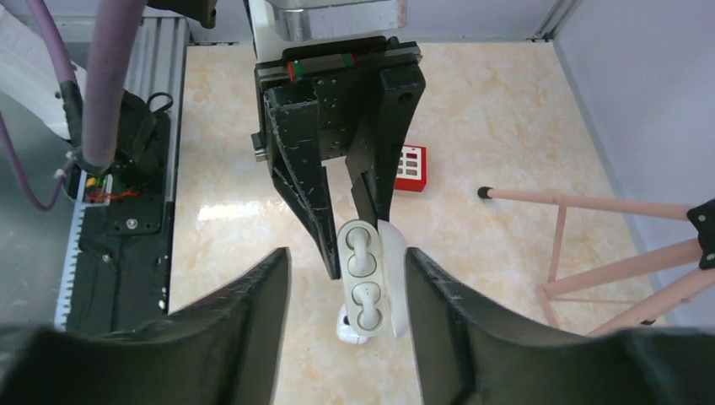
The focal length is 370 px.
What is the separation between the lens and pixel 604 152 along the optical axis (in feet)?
2.130

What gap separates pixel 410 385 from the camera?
1.534ft

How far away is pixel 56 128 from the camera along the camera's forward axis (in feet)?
1.255

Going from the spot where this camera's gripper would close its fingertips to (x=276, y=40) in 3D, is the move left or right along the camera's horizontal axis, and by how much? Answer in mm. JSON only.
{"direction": "left", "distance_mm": 30}

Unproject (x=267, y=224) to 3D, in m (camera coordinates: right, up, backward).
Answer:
(-0.130, -0.029, -0.529)

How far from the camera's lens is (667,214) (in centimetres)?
31.0

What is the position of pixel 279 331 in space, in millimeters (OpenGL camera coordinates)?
(-26, -42, -120)

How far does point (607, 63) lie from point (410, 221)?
1.526ft

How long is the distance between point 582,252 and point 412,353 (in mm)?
314

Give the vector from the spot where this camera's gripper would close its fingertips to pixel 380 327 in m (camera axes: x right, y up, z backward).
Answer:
(0.017, -0.047, -0.053)

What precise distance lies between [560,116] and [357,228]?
24.16 inches

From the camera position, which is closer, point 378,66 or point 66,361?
point 66,361

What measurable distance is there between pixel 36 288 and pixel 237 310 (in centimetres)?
54.2

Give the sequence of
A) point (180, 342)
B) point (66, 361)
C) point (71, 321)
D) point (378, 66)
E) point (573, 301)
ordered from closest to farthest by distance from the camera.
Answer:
1. point (66, 361)
2. point (180, 342)
3. point (378, 66)
4. point (71, 321)
5. point (573, 301)

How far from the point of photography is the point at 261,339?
0.314 ft

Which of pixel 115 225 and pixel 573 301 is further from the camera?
pixel 573 301

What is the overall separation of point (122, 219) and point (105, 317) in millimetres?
130

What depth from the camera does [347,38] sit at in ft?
0.534

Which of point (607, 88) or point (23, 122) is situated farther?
point (607, 88)

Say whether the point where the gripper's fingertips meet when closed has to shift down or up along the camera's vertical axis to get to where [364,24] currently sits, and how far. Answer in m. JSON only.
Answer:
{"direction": "up", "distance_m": 0.077}

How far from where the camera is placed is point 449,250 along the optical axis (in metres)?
0.543

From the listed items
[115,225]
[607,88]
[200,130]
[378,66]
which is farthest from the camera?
[607,88]

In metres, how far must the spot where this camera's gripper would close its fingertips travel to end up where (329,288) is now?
0.369

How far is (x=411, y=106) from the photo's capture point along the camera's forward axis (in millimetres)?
177

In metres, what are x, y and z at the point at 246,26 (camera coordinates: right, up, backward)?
(-0.205, 0.329, -0.669)

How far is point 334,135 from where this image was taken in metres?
0.210

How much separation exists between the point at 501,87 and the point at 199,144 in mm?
540
